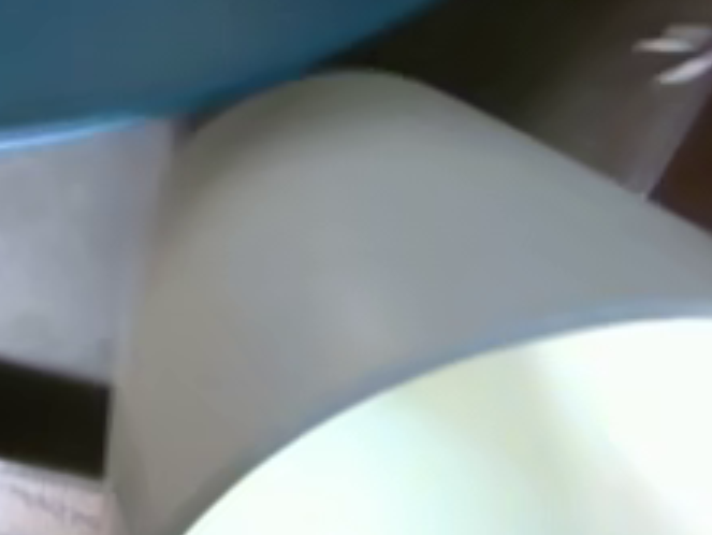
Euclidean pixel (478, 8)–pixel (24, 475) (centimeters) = 12
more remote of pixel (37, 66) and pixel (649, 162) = pixel (649, 162)
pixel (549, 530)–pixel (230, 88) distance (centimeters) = 7
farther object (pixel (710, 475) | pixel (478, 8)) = pixel (478, 8)
